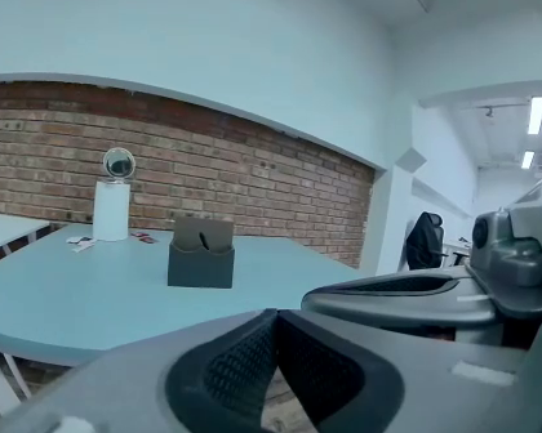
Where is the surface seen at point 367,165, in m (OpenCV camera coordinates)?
(0.826, -0.442, 1.548)

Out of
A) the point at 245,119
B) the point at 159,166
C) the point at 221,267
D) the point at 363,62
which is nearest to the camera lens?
the point at 221,267

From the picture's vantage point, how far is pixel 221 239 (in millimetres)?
493

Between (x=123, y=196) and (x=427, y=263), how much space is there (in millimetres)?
2671

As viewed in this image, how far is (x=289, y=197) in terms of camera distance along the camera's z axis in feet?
3.970

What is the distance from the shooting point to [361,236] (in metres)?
1.637

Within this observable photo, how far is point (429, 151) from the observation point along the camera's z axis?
1.487 metres

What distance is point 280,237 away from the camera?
121.0 centimetres

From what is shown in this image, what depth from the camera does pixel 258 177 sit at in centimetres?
109.1

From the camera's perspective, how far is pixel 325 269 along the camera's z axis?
70.5 centimetres

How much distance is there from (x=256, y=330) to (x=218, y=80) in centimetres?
101.4

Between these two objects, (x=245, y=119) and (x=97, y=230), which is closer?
(x=97, y=230)

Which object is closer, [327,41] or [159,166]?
[159,166]

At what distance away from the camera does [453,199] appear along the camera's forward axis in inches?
99.35

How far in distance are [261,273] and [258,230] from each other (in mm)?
566

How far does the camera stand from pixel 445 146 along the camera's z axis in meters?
2.187

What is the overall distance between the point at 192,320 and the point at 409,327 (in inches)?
13.61

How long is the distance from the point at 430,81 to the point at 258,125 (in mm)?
1663

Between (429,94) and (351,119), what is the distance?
35.18 inches

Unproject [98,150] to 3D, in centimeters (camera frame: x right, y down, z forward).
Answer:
(-77.5, -30.1, 68.8)

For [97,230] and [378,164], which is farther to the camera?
[378,164]

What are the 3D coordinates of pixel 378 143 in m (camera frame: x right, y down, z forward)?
(0.873, -0.597, 1.411)

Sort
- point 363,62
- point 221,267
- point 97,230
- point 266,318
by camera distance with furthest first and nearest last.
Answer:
point 363,62, point 97,230, point 221,267, point 266,318
